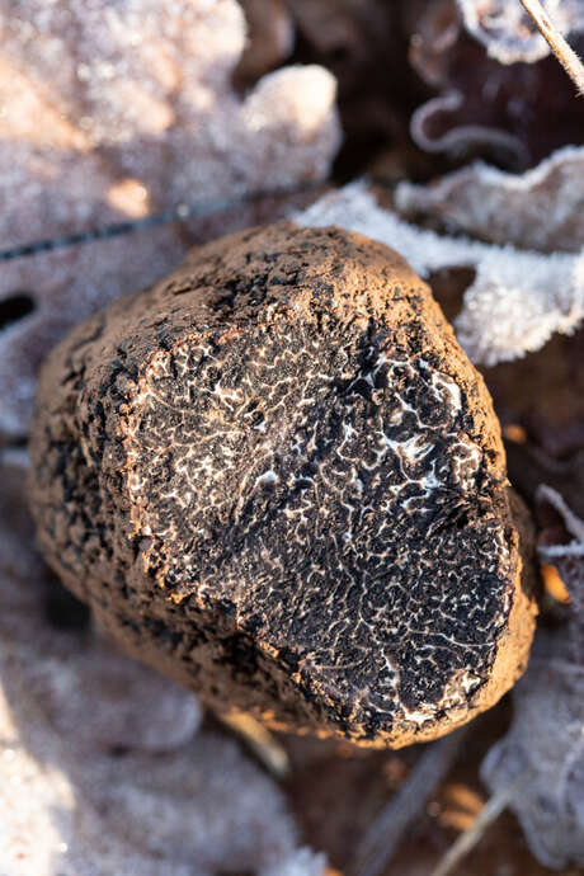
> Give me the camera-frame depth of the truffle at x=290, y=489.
0.115m.
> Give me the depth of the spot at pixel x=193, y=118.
0.143m.
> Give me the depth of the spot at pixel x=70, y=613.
0.160m.
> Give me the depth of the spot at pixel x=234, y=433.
0.115m.
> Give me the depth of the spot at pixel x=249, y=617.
0.115m.
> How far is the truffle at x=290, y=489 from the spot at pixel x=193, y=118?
0.055m.
